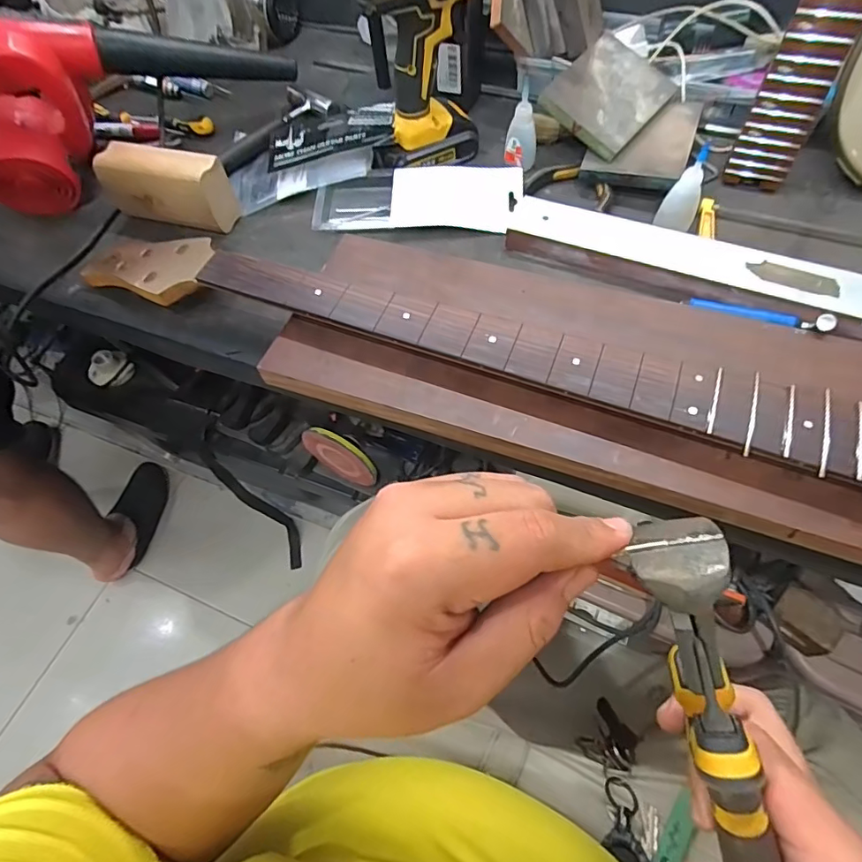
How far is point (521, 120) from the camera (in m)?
0.505
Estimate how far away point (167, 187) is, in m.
0.484
